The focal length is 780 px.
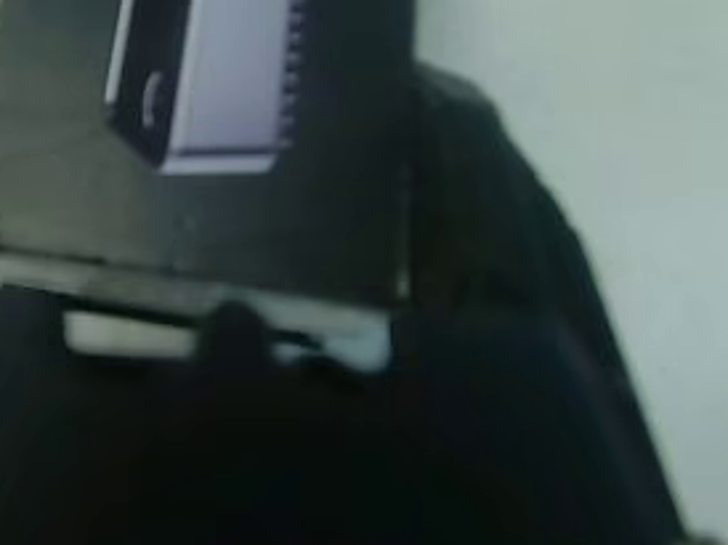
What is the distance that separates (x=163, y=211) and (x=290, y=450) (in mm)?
44

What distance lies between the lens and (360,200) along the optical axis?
9.5 centimetres

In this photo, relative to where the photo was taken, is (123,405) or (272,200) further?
(272,200)

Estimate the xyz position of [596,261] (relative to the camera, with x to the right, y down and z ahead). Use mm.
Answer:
(40, -3, 156)

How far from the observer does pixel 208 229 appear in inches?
3.52

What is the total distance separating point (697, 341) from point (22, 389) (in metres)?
0.136

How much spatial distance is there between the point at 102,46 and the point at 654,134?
111 millimetres

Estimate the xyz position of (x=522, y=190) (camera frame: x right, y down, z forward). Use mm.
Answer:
(17, -9, 91)

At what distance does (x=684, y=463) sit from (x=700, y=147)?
0.187ft

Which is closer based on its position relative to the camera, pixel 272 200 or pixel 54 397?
pixel 54 397

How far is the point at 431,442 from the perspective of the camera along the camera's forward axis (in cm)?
5.5

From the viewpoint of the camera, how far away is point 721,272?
0.163 m

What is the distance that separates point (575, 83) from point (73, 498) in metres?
0.135

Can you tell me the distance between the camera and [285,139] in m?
0.094

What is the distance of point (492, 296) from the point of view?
79 mm

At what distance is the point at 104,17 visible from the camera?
91mm

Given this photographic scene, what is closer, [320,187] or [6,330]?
[6,330]

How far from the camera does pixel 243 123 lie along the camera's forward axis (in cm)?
9.3

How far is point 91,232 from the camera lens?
0.086 metres

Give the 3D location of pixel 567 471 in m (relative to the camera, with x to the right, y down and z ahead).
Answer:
(0.012, 0.012, 0.056)

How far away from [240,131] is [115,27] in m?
0.021
